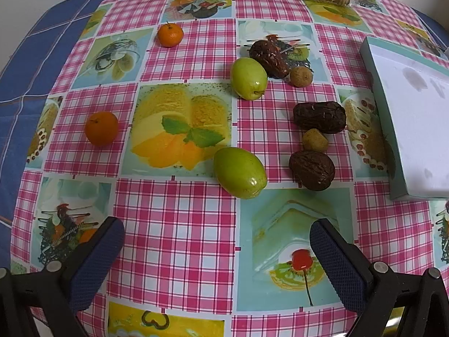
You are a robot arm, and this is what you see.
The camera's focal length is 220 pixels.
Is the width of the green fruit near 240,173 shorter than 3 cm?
No.
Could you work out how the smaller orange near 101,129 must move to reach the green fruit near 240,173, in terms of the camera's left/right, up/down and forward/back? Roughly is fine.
14 cm right, 4 cm down, 3 cm back.
